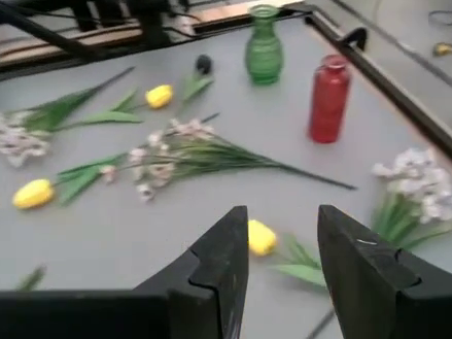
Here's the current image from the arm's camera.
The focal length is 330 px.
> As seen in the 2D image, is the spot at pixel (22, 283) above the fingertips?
no
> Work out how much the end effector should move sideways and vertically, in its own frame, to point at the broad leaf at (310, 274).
0.056 m to the right / 0.194 m down
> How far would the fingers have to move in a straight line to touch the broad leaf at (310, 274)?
0.294 m
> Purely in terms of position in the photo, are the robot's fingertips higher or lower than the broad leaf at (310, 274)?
higher
